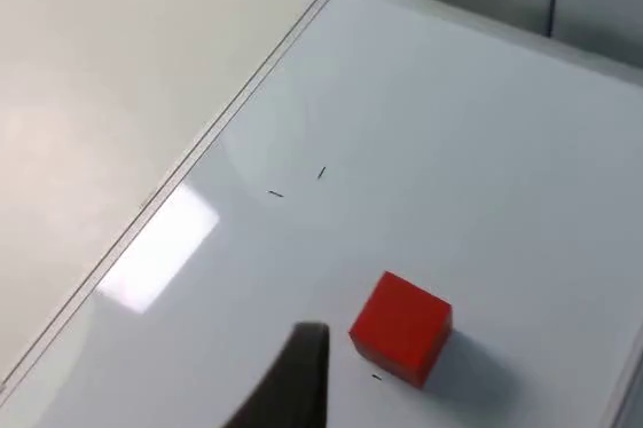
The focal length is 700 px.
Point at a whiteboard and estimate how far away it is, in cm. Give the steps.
Location: (522, 181)
Opposite edges: (164, 202), (633, 372)
Apparent size = √((633 - 164)² + (372 - 202)²) = 499 px
Real size ≈ 37.4 cm
Depth = focal length × real size / apparent size = 700 × 37.4 / 499 = 52.5 cm
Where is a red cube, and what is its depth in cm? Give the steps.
Location: (401, 327)
Opposite edges: (363, 307), (441, 350)
Apparent size = √((441 - 363)² + (350 - 307)²) = 89 px
Real size ≈ 5.7 cm
Depth = focal length × real size / apparent size = 700 × 5.7 / 89 = 44.8 cm
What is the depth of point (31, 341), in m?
0.536
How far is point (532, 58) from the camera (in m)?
0.594
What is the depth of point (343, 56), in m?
0.628
